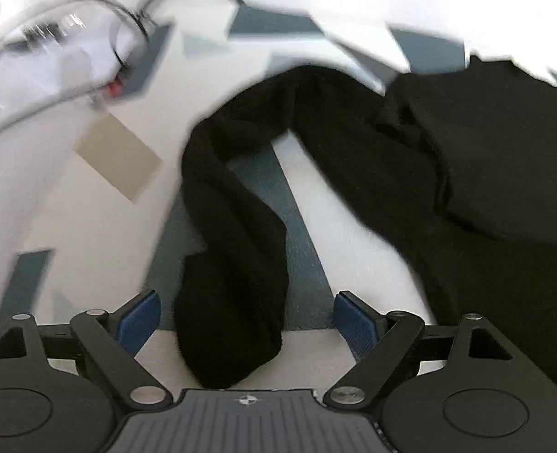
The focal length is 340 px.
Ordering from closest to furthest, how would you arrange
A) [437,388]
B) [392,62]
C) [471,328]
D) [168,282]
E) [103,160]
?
[437,388] → [471,328] → [168,282] → [103,160] → [392,62]

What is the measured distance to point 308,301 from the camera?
0.586ft

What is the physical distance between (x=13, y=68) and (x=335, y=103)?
0.399 meters

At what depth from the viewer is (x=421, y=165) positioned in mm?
190

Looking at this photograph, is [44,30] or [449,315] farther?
[44,30]

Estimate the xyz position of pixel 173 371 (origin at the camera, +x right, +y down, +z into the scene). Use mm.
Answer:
(-52, 74, 155)

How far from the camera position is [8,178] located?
19.7 cm

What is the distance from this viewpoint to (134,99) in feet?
0.888

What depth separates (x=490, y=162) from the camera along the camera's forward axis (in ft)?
0.759

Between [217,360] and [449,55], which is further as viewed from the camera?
[449,55]

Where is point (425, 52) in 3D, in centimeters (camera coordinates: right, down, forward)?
(17.7, -20.0, 33.4)

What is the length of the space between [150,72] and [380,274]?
27.8 cm

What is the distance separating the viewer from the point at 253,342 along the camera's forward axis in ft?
0.514

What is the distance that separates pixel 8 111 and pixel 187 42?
0.210 meters

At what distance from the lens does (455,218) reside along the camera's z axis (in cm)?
20.0

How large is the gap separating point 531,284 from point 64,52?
511 millimetres

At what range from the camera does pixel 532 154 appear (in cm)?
24.3

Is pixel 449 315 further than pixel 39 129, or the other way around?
pixel 39 129

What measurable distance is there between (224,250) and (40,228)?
12.8cm

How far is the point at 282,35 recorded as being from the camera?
0.333 meters

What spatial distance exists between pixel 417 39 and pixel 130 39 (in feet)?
1.168

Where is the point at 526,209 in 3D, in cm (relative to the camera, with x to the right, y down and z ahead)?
(19.0, -1.1, 20.8)

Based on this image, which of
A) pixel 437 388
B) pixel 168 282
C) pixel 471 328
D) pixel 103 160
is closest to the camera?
pixel 437 388
